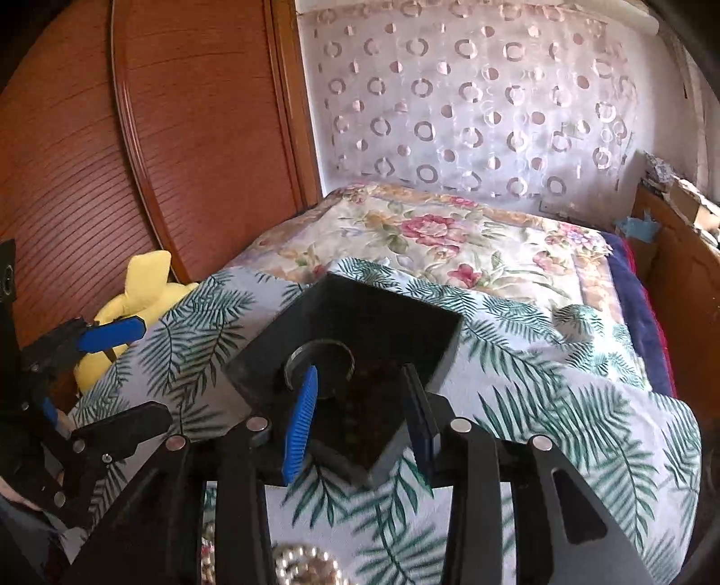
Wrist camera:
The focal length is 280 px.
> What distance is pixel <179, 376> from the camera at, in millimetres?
241 mm
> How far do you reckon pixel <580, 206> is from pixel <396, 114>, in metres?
1.438 m
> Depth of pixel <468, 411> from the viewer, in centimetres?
18.7 cm
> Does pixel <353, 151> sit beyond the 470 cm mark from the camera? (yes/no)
No
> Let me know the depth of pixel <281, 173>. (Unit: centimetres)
111.4 cm
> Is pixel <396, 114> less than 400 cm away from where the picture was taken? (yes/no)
Yes
